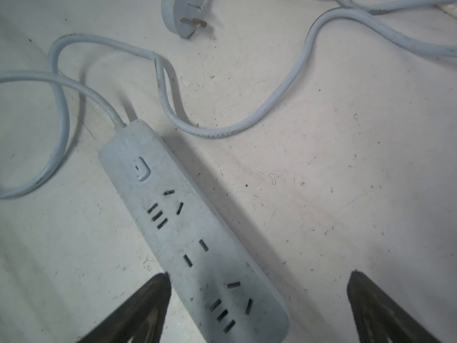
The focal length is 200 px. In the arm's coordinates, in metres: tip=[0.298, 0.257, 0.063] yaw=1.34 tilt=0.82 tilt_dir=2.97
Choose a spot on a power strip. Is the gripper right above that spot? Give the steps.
Power strip: pixel (234, 303)
Going straight down, the gripper lands at: (260, 278)
Gap right in the picture ≈ -0.014 m
Gap up in the picture ≈ -0.013 m
Picture right, in the arm's axes = (cos(yaw), sin(yaw)) = (cos(1.34), sin(1.34)) = (0.229, 0.973)
Picture up, in the arm's axes = (-sin(yaw), cos(yaw)) = (-0.973, 0.229)
Move = gap right × picture right + gap up × picture up = -0.014 × (0.229, 0.973) + (-0.013) × (-0.973, 0.229) = (0.009, -0.017) m
New position = tip + move = (0.298, 0.257) + (0.009, -0.017) = (0.307, 0.240) m
Distance to move = √(0.009² + (-0.017)²) = 0.019 m
Lined up (within 0.02 m)? 0.019 < 0.02, so yes
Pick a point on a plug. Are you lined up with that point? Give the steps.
Plug: pixel (178, 21)
Going straight down, the gripper lands at: (260, 278)
Gap right in the picture ≈ -0.080 m
Gap up in the picture ≈ 0.211 m
Picture right, in the arm's axes = (cos(yaw), sin(yaw)) = (cos(1.34), sin(1.34)) = (0.229, 0.973)
Picture up, in the arm's axes = (-sin(yaw), cos(yaw)) = (-0.973, 0.229)
Move = gap right × picture right + gap up × picture up = -0.080 × (0.229, 0.973) + 0.211 × (-0.973, 0.229) = (-0.224, -0.030) m
New position = tip + move = (0.298, 0.257) + (-0.224, -0.030) = (0.074, 0.227) m
Distance to move = √((-0.224)² + (-0.030)²) = 0.226 m
Lined up (within 0.02 m)? 0.226 ≥ 0.02, so no
